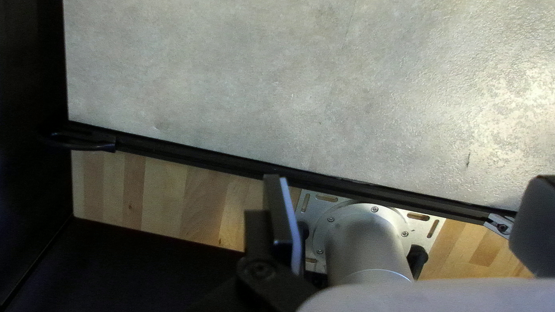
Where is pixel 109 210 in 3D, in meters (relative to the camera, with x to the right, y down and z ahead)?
(-0.239, 0.078, 0.576)

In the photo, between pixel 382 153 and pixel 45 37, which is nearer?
pixel 382 153

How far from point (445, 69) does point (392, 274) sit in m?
0.221

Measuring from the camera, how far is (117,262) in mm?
876

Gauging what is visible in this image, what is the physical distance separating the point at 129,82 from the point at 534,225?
17.09 inches

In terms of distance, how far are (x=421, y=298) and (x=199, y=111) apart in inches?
17.32

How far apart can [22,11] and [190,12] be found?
0.290 metres

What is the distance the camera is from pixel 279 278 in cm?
10.1

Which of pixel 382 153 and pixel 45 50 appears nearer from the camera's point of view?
pixel 382 153

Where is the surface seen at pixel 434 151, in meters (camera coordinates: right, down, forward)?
(0.180, -0.004, 0.511)

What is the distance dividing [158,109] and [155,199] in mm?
138

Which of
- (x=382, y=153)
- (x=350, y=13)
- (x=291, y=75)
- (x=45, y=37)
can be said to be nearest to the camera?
(x=350, y=13)

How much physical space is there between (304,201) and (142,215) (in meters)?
0.229

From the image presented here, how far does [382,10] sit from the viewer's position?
44.2cm

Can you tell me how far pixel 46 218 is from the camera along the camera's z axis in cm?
82.8

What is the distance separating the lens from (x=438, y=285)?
3.27 inches

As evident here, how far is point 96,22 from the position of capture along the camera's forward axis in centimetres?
45.1

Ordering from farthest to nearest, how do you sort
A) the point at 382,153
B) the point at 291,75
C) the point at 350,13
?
the point at 382,153, the point at 291,75, the point at 350,13

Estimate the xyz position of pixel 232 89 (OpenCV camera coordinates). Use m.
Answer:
(-0.052, -0.076, 0.482)

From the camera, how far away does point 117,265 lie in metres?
0.870

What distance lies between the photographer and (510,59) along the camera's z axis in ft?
1.514

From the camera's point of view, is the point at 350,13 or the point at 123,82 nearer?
the point at 350,13

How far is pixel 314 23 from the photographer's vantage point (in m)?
0.448
